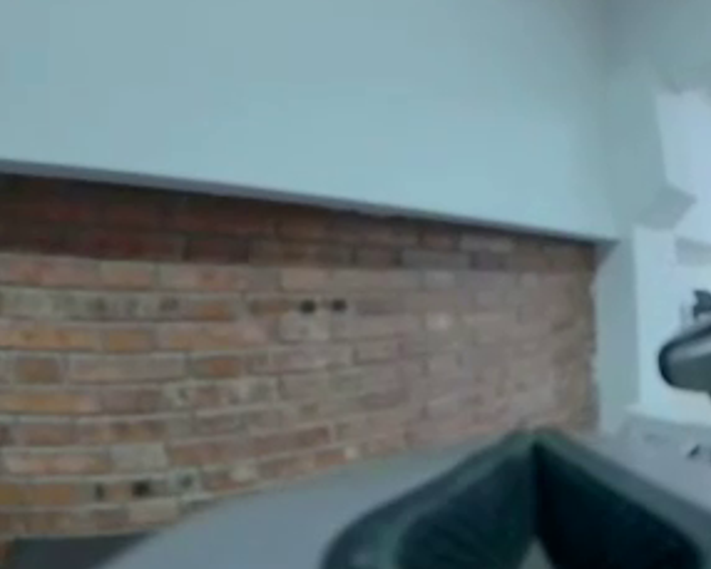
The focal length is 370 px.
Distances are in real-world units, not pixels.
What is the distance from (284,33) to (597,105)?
115.7 centimetres

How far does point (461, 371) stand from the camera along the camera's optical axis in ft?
3.36

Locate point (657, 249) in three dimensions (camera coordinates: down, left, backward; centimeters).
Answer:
(-12.2, -117.5, -115.8)

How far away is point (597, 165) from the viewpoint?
3.651 feet

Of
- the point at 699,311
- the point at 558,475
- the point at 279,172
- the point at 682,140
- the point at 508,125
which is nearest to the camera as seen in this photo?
the point at 558,475

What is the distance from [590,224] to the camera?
1076 mm

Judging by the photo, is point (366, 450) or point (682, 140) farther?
point (682, 140)

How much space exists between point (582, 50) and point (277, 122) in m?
1.23

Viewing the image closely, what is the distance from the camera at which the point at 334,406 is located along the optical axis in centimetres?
89.5

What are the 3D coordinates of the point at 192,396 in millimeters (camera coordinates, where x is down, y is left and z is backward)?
(218, 331, -793)

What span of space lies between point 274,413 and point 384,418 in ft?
0.85

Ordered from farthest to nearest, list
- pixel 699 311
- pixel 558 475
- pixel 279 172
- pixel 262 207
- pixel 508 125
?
pixel 699 311 > pixel 508 125 > pixel 262 207 > pixel 279 172 > pixel 558 475

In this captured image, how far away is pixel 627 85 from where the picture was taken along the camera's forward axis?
1075mm

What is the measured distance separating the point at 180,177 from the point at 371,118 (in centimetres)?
39.7

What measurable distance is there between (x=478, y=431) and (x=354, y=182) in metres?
0.77

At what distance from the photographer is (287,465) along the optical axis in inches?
33.41

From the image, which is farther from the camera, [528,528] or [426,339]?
[426,339]

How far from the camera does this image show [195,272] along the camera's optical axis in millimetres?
802

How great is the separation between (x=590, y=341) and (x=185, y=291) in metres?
1.33

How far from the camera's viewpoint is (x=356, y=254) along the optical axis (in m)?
0.92

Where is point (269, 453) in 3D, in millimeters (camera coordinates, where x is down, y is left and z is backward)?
(355, 198, -837)

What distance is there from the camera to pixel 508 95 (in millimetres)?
953

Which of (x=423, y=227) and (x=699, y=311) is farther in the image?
(x=699, y=311)
